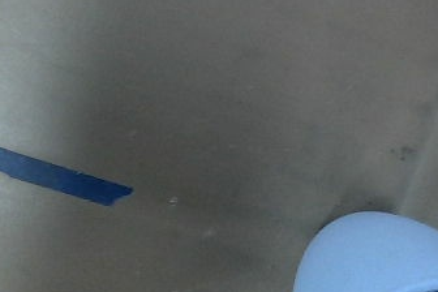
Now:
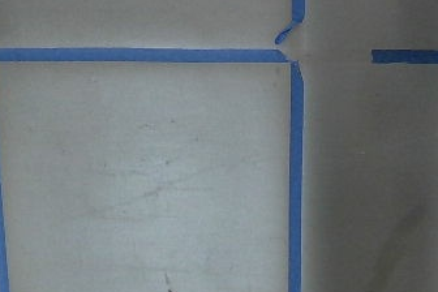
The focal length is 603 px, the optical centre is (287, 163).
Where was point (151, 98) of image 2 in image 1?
out of view
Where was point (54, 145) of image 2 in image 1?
out of view
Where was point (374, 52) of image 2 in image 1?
out of view
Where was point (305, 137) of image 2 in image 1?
out of view
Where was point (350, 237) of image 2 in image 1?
out of view
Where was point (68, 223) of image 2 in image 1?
out of view
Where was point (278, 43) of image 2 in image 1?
out of view
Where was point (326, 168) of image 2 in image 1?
out of view
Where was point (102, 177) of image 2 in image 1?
out of view
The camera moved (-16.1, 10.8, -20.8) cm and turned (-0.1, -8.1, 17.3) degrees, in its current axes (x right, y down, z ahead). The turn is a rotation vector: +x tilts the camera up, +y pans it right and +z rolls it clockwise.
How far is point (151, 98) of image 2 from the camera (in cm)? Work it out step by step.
Same point in image 1: out of view, so can't triangulate
Depth by eye: about 46.6 cm
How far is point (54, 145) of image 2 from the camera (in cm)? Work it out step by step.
Same point in image 1: out of view, so can't triangulate
Depth by eye: about 47.5 cm
